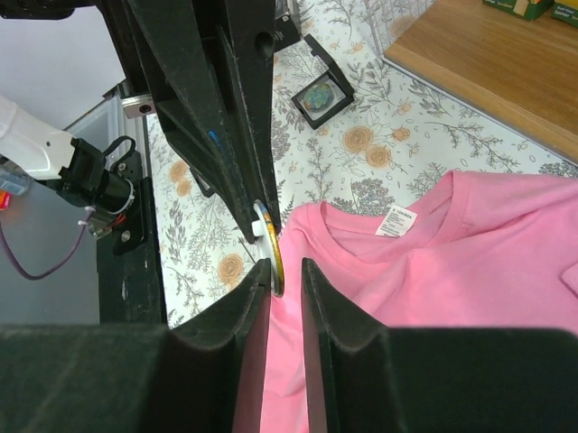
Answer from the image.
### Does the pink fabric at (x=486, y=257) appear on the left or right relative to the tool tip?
right

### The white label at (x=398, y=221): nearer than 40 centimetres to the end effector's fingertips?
yes

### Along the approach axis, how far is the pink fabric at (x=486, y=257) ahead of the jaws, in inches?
4.4

